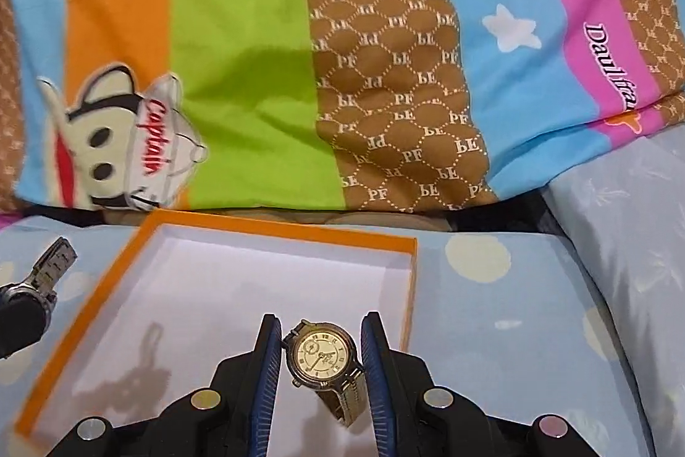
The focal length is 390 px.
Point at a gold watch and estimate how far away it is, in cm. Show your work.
Pixel: (321, 354)
Edges: (312, 389), (352, 339)
Size in pixels = sqrt((352 - 312)^2 + (389 - 339)^2) = 64 px
Actual size: about 2.1 cm
Depth = focal length * actual size / size in pixels = 390 * 2.1 / 64 = 12.8 cm
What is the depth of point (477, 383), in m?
0.20
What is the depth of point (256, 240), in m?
0.28
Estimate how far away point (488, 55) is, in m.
0.32
